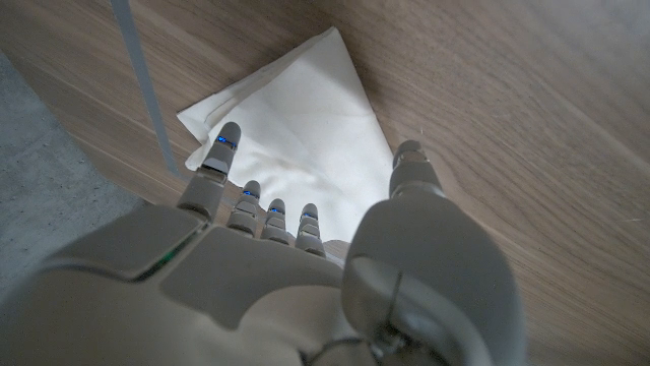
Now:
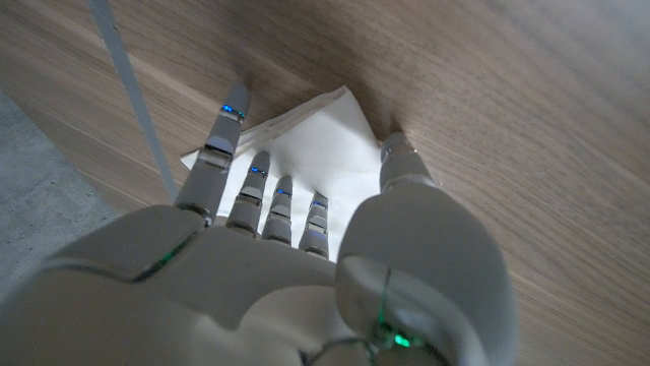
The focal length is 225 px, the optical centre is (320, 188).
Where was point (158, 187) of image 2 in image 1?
[153, 150]
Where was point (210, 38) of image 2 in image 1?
out of view
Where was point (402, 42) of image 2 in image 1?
out of view
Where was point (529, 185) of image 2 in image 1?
[497, 128]
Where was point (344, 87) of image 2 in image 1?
[333, 28]
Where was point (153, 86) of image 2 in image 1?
[151, 33]
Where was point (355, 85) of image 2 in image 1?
[344, 26]
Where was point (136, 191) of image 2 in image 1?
[130, 156]
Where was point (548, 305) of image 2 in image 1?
[516, 257]
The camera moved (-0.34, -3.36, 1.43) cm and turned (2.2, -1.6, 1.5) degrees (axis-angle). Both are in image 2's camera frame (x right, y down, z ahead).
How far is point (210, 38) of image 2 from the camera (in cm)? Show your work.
Match in image 1: out of view, so can't triangulate
Depth by eye ≈ 14.0 cm
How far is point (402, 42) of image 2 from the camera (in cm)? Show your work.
Match in image 1: out of view, so can't triangulate
Depth by eye ≈ 10.7 cm
